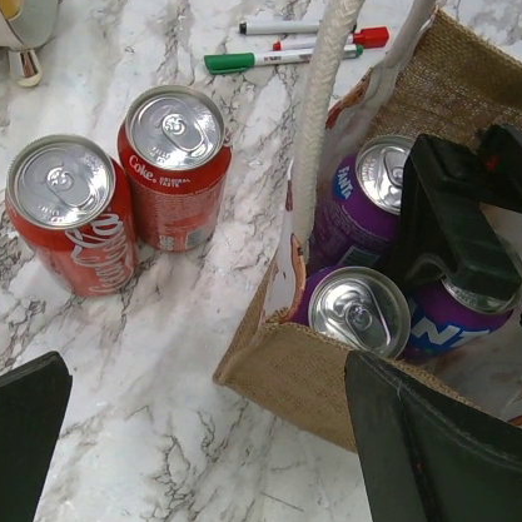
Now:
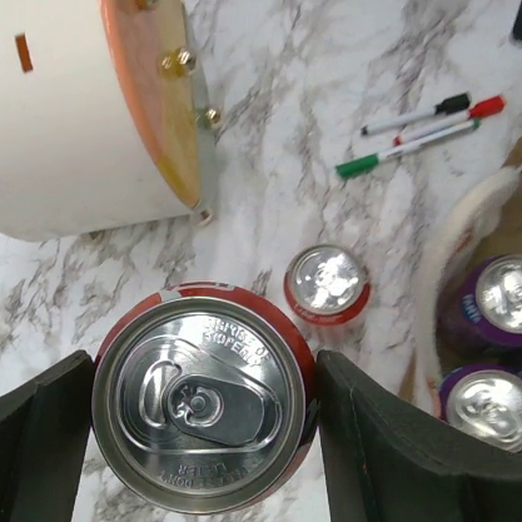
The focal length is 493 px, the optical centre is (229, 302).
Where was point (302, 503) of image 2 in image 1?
[103, 450]
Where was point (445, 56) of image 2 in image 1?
out of view
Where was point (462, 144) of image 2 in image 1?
[342, 68]
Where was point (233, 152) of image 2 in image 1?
[83, 13]
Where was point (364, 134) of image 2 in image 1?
[242, 32]
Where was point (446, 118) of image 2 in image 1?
hidden
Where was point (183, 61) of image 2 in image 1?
out of view
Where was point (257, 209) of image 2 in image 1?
[102, 85]
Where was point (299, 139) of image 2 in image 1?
[167, 20]
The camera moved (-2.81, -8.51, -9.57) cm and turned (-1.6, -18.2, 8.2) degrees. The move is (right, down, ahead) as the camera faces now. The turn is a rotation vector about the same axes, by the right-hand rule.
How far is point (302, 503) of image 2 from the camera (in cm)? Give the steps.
In image 1: (103, 450)
Lens distortion: small
Corrected for the turn = (103, 450) rotated by (1.6, 18.2, -8.2) degrees = (283, 437)
Disparity in y = 437 − 503 = -66 px
Pixels from centre = 437 − 302 = 135 px
Depth = (focal length × move down − pixels from centre × move ahead) ÷ disparity = (493 × (-8.51) − 135 × (-9.57)) ÷ (-66) = (-4195.43 − (-1291.95)) ÷ (-66) = -2903.48 ÷ (-66) = 44.0 cm
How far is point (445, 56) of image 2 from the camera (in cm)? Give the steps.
In image 1: out of view, so can't triangulate
Estimated depth ≈ 49.5 cm
